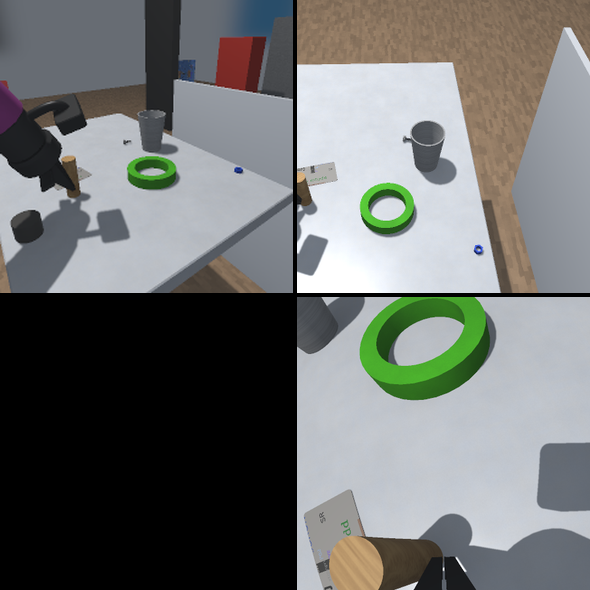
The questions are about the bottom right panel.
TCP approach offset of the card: 0.05 m
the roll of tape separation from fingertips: 0.12 m
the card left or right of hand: Left
